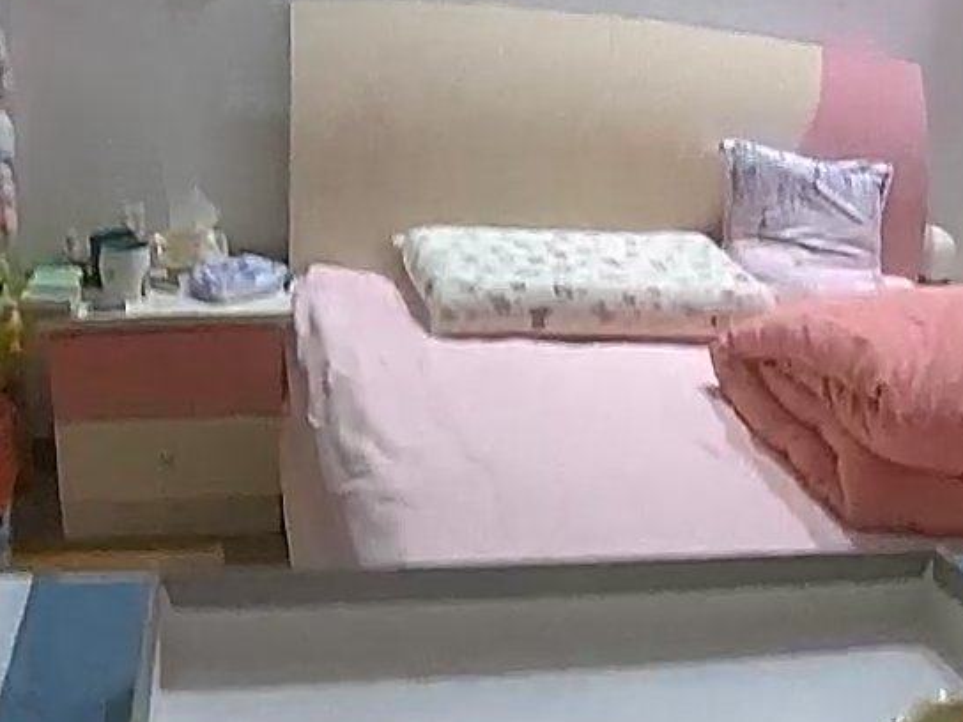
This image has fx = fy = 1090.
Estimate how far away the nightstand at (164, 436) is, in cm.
210.0
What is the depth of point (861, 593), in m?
0.416
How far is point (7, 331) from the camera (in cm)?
200.4
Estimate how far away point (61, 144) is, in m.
2.098
